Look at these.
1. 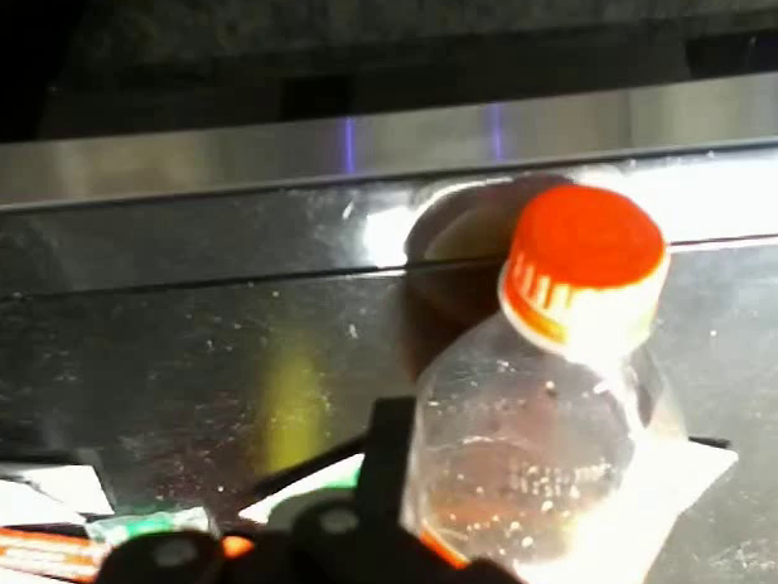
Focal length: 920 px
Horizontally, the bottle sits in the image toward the right.
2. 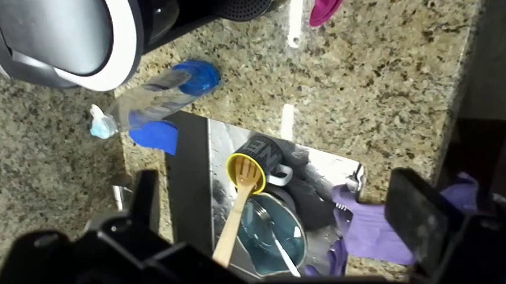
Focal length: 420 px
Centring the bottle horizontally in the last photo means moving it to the right.
